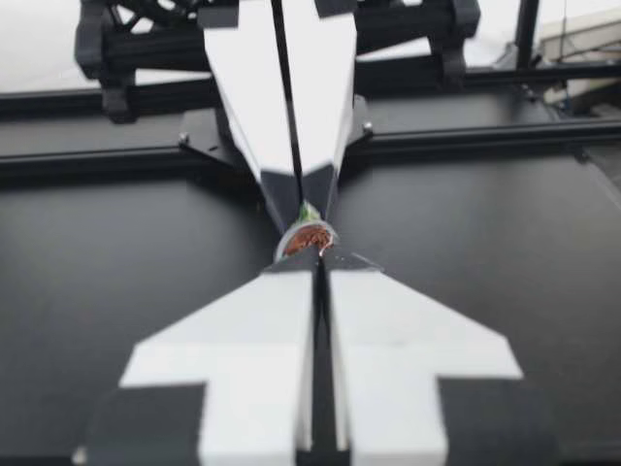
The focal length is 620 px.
How far away from the viewer does the point at <483, 211> sit?
[A] 26.0 centimeters
[B] 54.1 centimeters
[C] 12.5 centimeters
Answer: B
Please compare the point at <352, 227> and the point at <415, 161> and say which is nearer to the camera.
[A] the point at <415, 161>
[B] the point at <352, 227>
Answer: B
Estimate the camera's range to the point at <404, 202>.
[A] 120.4 centimeters
[B] 260.3 centimeters
[C] 55.7 centimeters
Answer: C
What is the depth value of the point at <98, 264>?
[A] 121.6 centimeters
[B] 77.9 centimeters
[C] 49.9 centimeters
[D] 189.7 centimeters
Answer: C
distance camera the point at <423, 185>
[A] 35.0 centimeters
[B] 57.8 centimeters
Answer: B
Please tell me the depth of the point at <515, 140> as seen from the camera.
[A] 63.2 centimeters
[B] 127.4 centimeters
[C] 257.0 centimeters
Answer: A
How far apart are the point at <98, 264> and the point at <423, 185> in real space, point to point?
[A] 29.3 centimeters
[B] 282.1 centimeters
[C] 62.3 centimeters
[D] 132.6 centimeters
Answer: A
